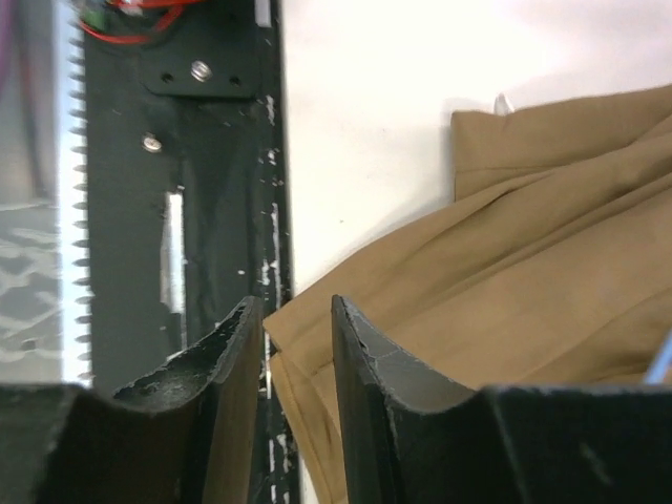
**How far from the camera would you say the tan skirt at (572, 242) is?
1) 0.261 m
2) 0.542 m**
1

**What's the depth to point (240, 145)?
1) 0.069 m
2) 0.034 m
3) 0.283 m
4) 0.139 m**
3

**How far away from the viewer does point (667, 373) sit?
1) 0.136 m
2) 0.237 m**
2

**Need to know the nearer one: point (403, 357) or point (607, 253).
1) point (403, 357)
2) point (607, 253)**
1

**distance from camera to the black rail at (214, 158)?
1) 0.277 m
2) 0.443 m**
1

